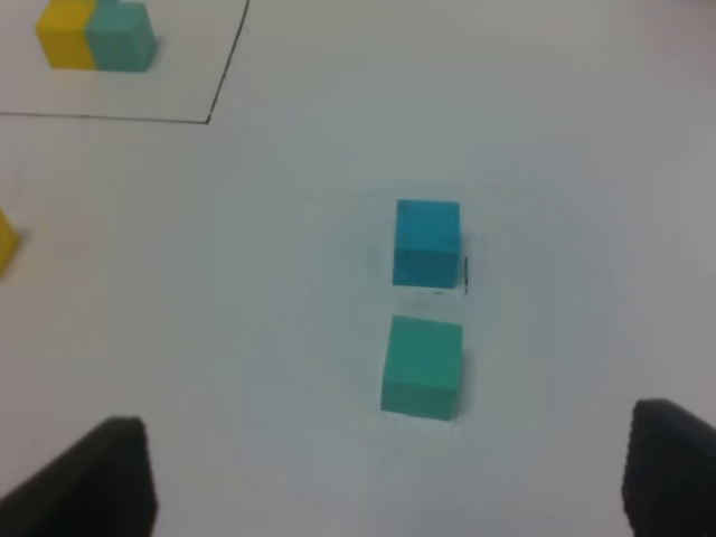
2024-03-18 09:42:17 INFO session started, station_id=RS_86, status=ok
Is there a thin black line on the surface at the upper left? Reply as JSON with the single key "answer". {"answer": "yes"}
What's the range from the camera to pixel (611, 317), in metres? I'd say 0.429 metres.
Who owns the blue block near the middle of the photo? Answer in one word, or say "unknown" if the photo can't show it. Unknown
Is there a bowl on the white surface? No, there is no bowl in view.
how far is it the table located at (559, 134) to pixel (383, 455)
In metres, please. I'd say 0.301 metres.
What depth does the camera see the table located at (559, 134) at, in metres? About 0.536 metres from the camera.
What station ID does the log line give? The station ID is RS_86.
